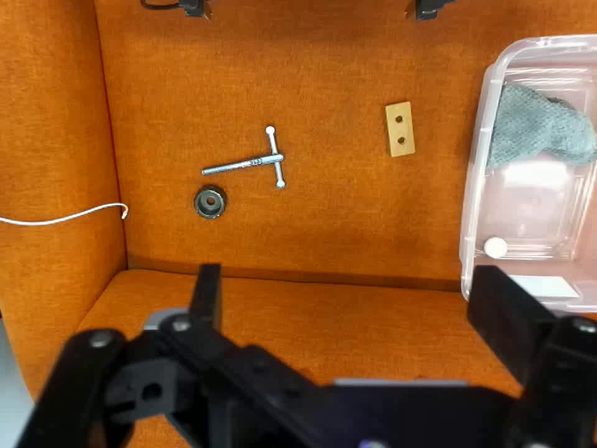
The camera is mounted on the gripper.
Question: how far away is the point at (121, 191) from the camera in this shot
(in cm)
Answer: About 86.0 cm from the camera.

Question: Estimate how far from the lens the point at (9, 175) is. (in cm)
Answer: The depth is 71.1 cm.

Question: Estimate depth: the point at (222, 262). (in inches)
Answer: It's about 35.5 in away.

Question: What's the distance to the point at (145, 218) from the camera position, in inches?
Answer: Roughly 34.5 in from the viewpoint.

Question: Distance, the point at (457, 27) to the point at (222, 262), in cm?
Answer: Straight line: 58.4 cm.

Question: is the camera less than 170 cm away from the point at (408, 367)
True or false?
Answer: true

